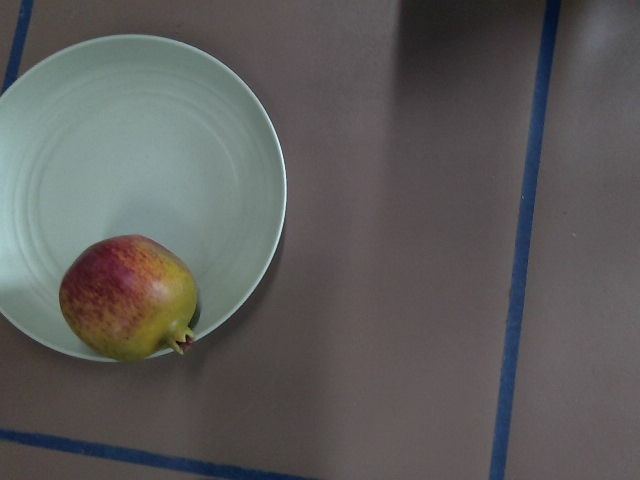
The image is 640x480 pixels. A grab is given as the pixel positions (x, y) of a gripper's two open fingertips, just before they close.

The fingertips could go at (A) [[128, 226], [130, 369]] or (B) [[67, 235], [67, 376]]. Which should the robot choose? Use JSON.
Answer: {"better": "A", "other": "slips"}

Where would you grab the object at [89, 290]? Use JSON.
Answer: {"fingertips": [[128, 226], [142, 369]]}

